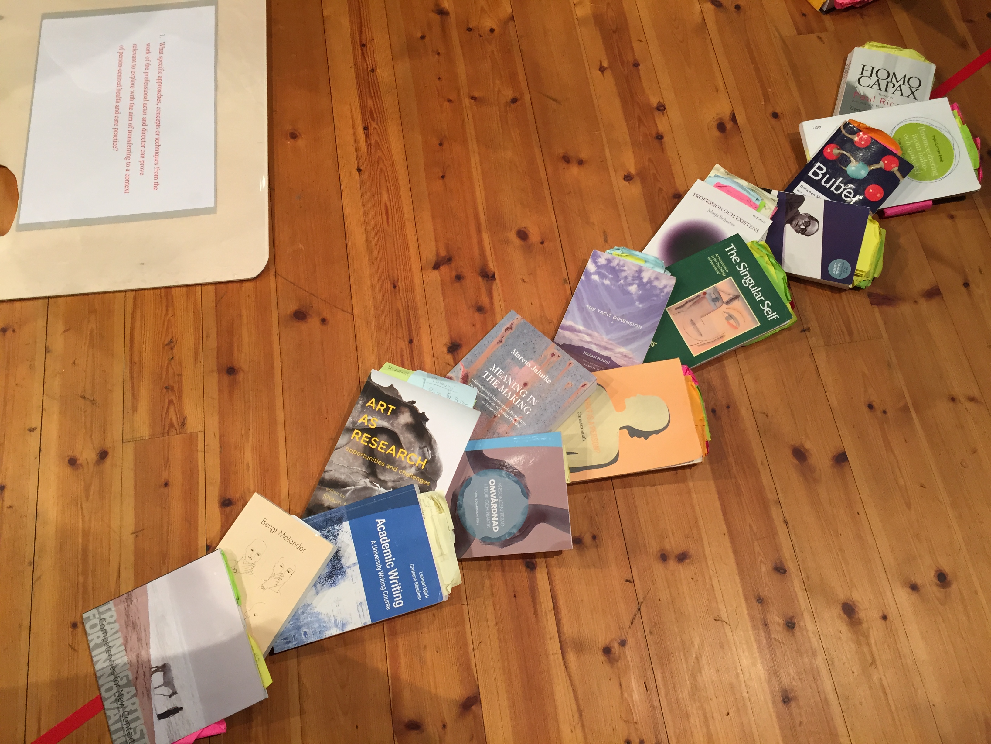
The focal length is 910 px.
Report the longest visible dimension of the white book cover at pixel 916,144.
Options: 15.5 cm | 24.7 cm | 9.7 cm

24.7 cm

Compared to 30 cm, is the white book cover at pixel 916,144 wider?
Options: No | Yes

No

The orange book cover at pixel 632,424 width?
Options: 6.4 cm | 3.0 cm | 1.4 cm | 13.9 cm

13.9 cm

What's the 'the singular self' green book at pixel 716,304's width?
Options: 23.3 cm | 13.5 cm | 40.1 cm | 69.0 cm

13.5 cm

